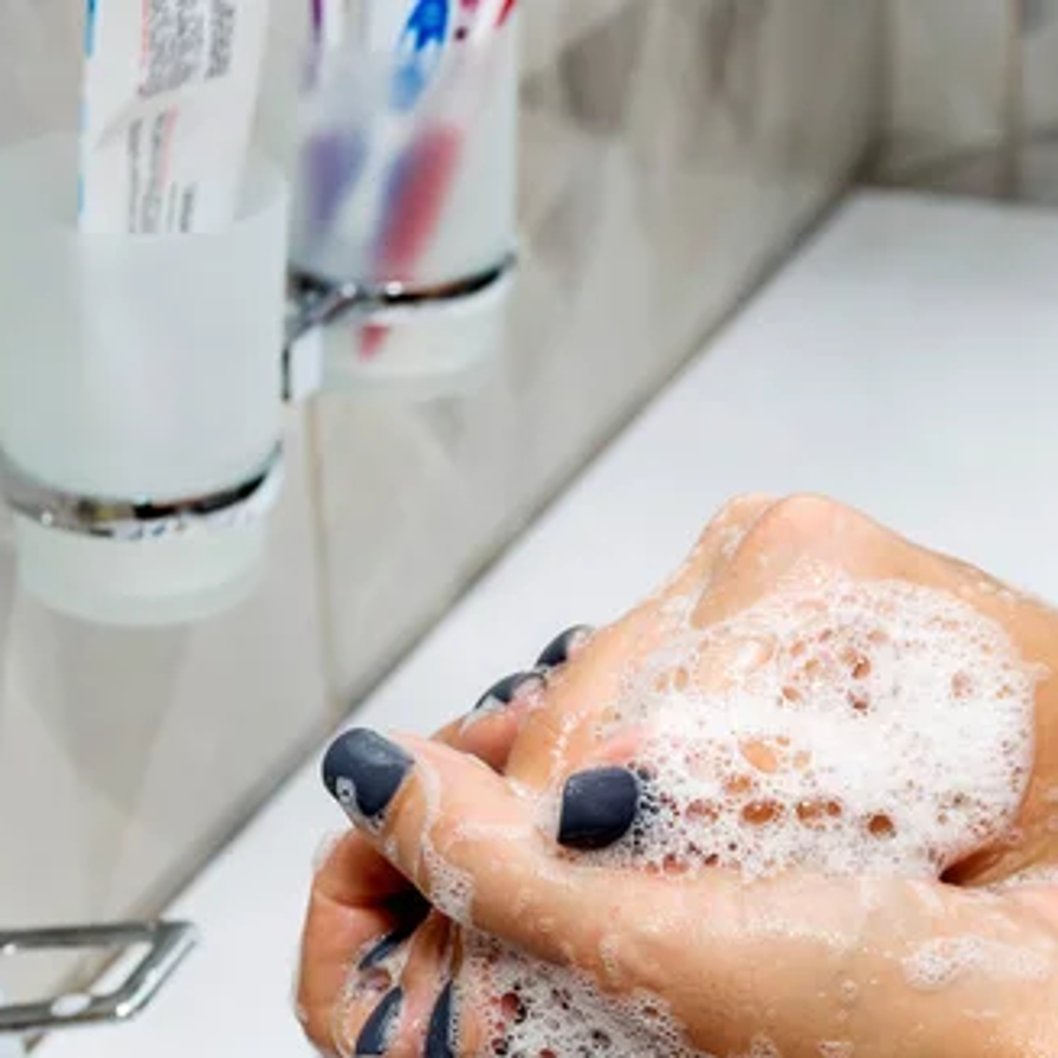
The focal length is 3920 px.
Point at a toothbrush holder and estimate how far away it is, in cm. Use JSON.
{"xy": [131, 389], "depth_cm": 76.3}
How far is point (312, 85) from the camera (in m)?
0.82
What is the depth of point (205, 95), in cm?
75.5
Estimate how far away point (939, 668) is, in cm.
75.6
